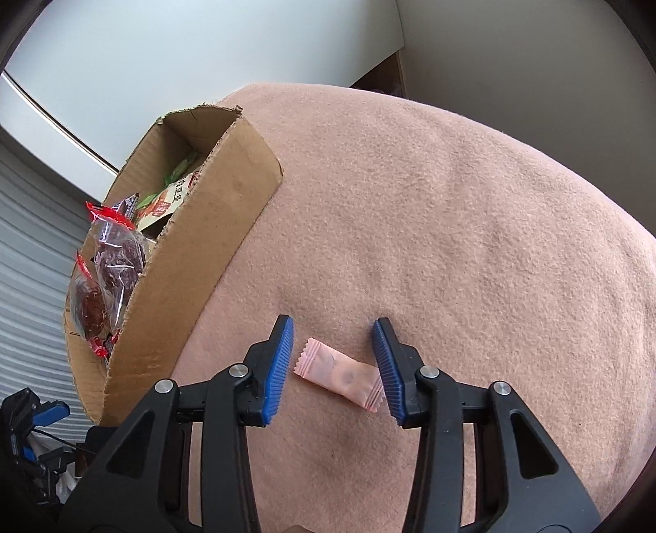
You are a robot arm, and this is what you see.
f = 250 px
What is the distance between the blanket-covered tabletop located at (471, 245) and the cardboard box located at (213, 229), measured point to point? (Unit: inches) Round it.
Looks like 6 inches.
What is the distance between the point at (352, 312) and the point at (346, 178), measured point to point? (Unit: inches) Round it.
Looks like 3 inches.
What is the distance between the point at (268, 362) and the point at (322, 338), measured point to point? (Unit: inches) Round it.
Looks like 2 inches.
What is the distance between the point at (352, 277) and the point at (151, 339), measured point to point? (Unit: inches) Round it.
Looks like 5 inches.
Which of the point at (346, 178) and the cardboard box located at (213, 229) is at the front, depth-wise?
The closer one is the cardboard box located at (213, 229).
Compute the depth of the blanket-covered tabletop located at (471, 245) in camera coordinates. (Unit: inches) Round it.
About 5 inches.
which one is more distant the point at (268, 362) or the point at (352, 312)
The point at (352, 312) lies farther out.
